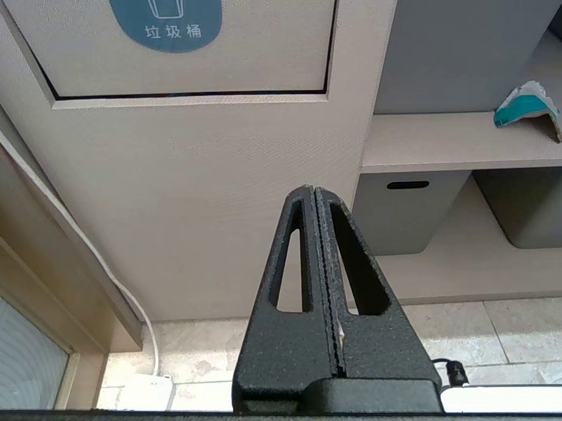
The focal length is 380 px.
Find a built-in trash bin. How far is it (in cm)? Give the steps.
Location: (168, 47)
Opposite edges: (28, 49), (330, 49)
Size in pixels = 330 - 28 = 302 px
True size ~ 28.2 cm
Distance = focal length * true size / size in pixels = 380 * 28.2 / 302 = 35.5 cm
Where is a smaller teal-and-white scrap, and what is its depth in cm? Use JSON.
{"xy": [527, 109], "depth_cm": 57.3}
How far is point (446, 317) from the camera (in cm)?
88.1
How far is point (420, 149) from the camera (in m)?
0.554
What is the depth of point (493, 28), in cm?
49.1
